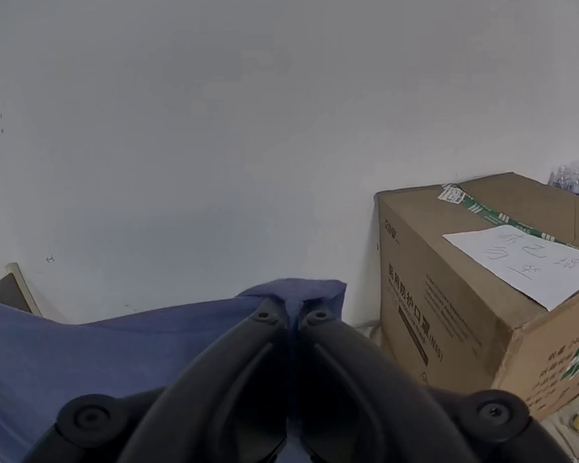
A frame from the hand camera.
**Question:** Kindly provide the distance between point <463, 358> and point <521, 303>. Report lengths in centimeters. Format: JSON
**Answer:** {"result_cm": 15.8}

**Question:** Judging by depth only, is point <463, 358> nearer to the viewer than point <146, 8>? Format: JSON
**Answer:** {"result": true}

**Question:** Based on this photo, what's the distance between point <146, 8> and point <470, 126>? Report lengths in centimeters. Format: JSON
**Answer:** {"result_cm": 107.5}

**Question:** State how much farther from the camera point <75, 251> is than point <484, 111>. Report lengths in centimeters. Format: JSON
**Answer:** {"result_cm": 15.7}

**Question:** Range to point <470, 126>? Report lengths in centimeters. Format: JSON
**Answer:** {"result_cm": 75.6}

